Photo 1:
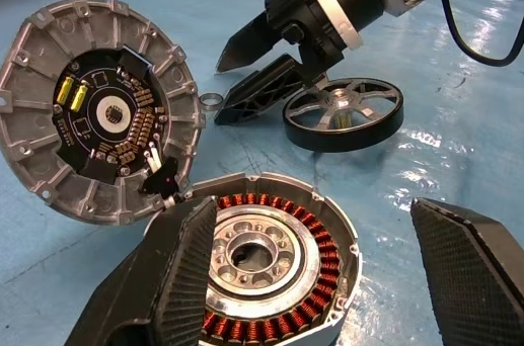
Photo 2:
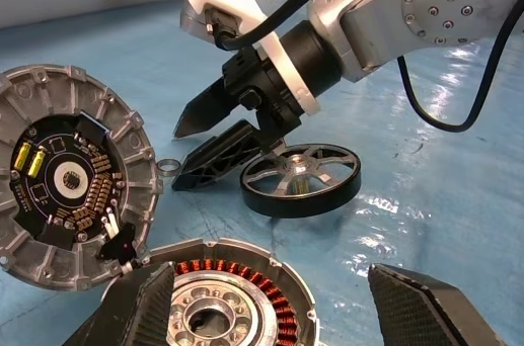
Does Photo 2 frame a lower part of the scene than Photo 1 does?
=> no
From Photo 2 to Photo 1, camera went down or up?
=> down
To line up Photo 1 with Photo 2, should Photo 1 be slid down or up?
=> down
